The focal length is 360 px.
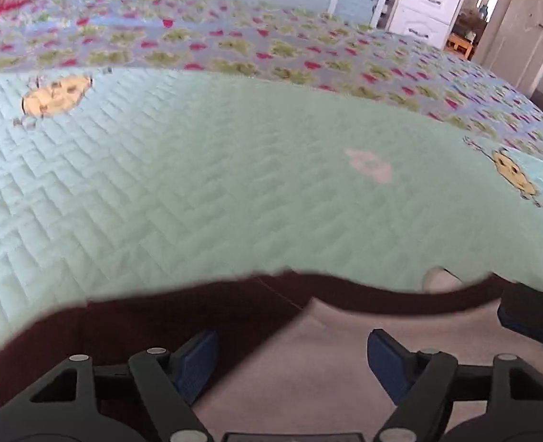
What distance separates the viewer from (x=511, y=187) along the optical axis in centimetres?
37.3

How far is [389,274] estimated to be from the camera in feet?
0.71

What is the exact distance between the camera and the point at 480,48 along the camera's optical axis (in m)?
2.43

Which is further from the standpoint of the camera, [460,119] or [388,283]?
[460,119]

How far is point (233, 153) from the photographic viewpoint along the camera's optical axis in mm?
283

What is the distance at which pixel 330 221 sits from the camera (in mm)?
245

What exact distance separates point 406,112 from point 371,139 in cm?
14.1

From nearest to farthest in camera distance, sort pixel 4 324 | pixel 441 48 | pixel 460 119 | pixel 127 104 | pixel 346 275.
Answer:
pixel 4 324 → pixel 346 275 → pixel 127 104 → pixel 460 119 → pixel 441 48

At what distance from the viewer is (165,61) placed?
43.6 cm

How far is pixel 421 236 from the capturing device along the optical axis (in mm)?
256

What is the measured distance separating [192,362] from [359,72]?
0.56m

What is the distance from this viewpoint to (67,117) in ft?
0.93

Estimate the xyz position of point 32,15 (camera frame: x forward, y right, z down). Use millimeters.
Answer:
(615, -595, -519)

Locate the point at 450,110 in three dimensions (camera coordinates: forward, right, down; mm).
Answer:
(542, 307, -198)

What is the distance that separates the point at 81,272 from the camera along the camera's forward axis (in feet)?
0.57

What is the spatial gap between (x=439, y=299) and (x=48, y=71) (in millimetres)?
479

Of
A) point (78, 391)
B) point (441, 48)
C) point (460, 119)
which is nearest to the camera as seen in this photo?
point (78, 391)

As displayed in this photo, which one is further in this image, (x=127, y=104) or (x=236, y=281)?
(x=127, y=104)

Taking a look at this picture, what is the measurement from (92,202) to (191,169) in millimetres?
78

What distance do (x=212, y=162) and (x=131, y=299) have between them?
14.0 centimetres

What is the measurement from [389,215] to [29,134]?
317mm

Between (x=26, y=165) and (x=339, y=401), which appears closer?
(x=339, y=401)

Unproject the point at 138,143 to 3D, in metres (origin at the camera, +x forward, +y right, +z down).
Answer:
(0.270, -0.108, -0.064)
